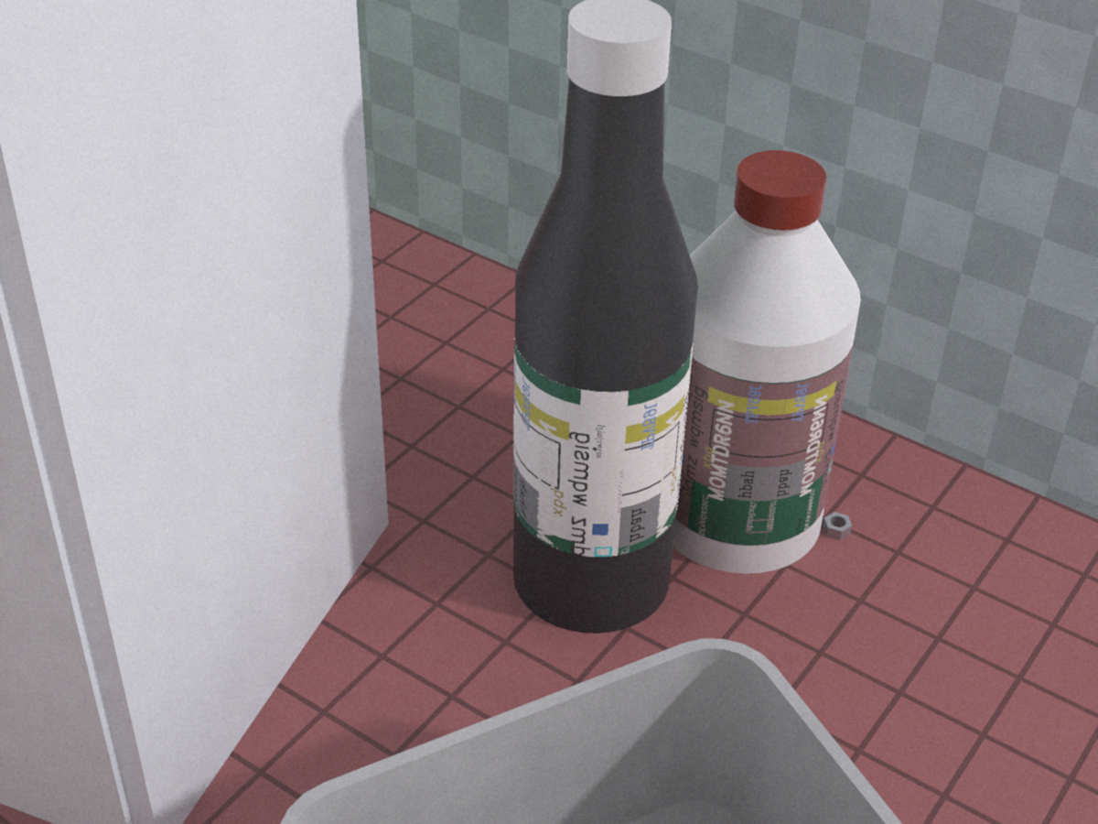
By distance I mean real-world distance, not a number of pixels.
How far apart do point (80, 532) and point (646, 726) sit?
182mm

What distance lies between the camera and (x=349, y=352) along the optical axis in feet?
1.847

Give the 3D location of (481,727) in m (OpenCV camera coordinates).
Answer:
(-0.019, 0.090, 0.468)

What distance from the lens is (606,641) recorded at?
59.7 centimetres

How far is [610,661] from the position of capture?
1.935ft

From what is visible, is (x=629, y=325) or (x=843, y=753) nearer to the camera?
(x=843, y=753)

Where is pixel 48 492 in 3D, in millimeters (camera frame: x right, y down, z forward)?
(-130, 21, 423)

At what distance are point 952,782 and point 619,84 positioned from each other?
26.1cm

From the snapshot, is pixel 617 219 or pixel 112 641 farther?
pixel 617 219

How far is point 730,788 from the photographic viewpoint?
53.0 cm

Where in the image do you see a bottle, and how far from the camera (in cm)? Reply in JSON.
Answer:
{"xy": [765, 373], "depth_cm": 56.2}

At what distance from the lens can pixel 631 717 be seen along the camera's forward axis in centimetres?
49.7

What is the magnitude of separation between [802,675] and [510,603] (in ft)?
0.364

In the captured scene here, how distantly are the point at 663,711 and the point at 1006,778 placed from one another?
13.4cm

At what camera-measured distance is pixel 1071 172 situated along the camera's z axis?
0.827 m

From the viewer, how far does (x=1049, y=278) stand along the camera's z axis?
867mm

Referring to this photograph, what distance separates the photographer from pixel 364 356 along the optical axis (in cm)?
57.7
